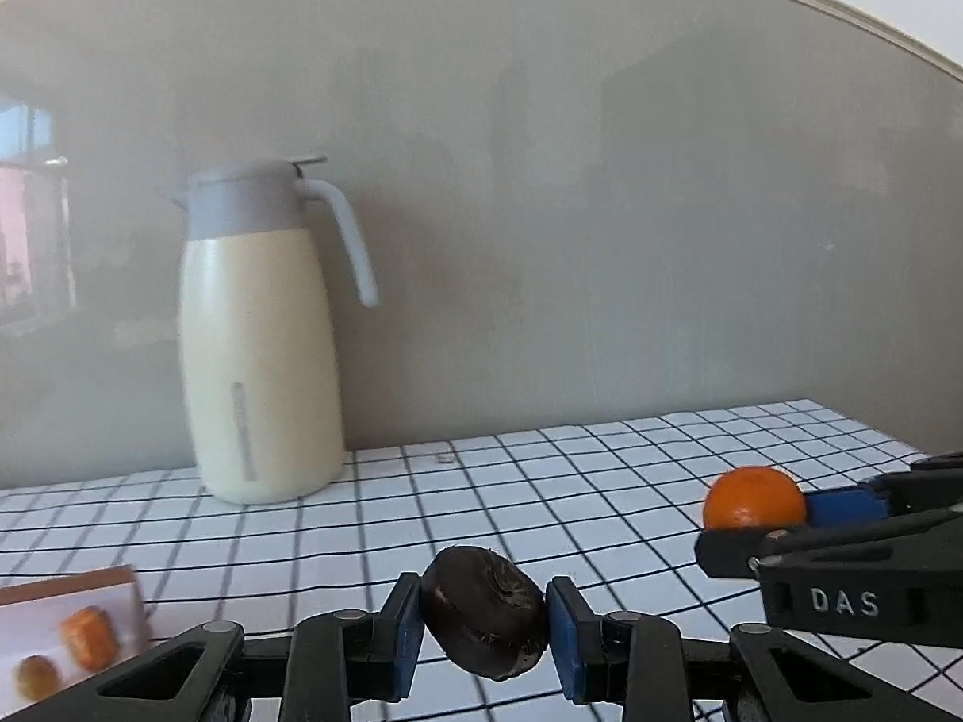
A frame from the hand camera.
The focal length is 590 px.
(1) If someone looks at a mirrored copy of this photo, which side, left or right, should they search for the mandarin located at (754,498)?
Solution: left
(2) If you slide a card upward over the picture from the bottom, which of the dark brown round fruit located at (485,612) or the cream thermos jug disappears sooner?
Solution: the dark brown round fruit
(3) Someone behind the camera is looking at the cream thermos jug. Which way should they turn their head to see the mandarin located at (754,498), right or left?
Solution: right
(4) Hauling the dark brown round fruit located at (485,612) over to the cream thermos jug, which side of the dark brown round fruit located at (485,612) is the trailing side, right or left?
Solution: right
